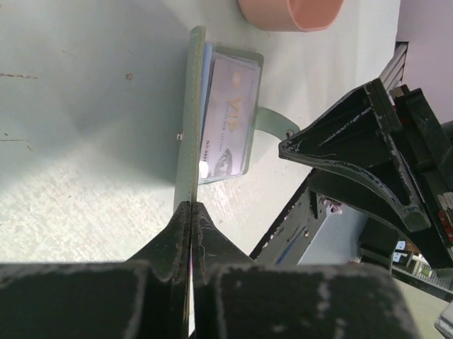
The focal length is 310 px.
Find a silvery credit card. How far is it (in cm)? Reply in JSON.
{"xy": [236, 73], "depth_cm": 22.3}
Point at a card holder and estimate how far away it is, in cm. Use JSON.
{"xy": [269, 121], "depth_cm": 26.5}
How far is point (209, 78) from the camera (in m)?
0.20
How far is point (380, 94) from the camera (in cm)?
19.0
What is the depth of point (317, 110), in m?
0.38
